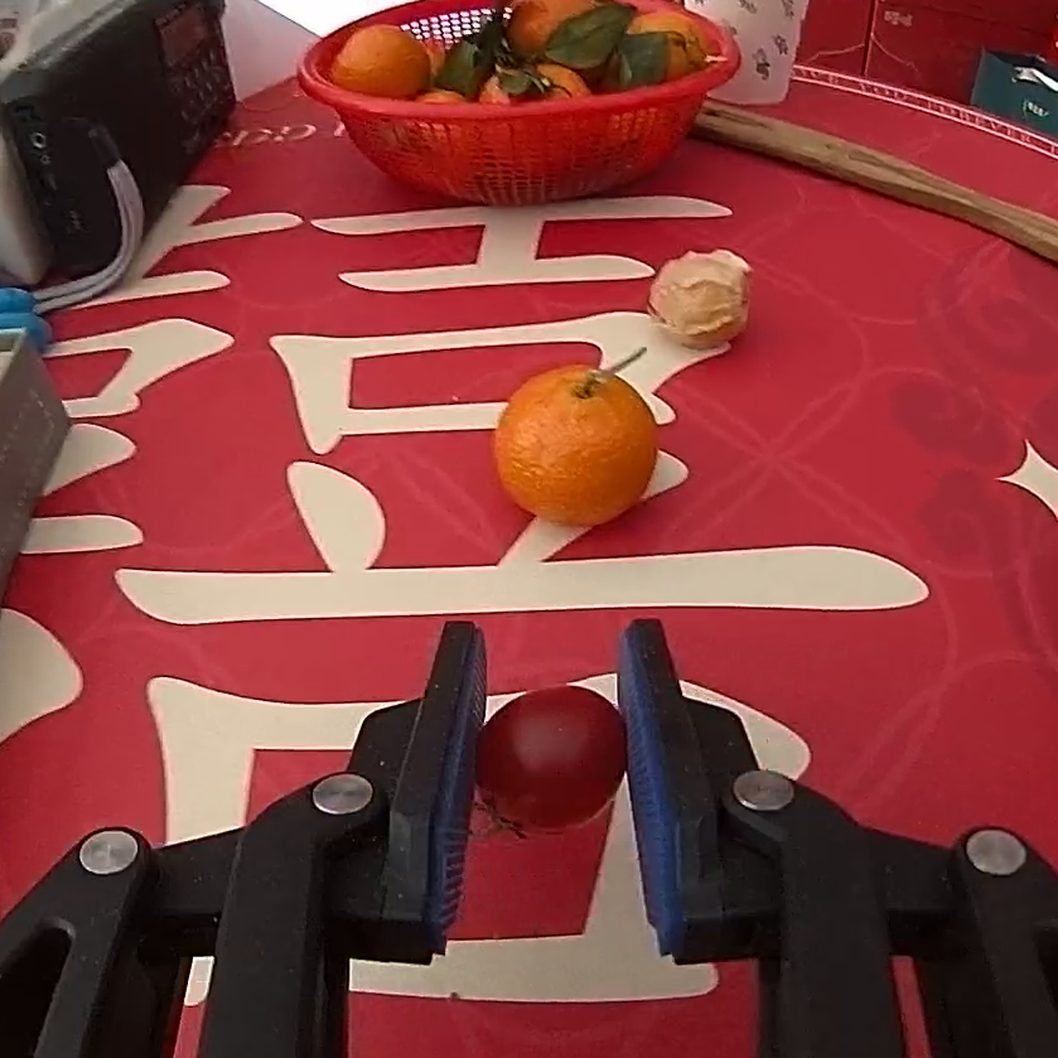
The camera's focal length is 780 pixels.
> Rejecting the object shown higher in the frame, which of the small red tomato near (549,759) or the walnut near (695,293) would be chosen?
the small red tomato
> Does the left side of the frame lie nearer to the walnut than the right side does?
no
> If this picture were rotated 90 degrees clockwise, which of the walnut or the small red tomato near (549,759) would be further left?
the small red tomato
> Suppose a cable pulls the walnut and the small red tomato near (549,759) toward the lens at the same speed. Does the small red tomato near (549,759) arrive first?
yes
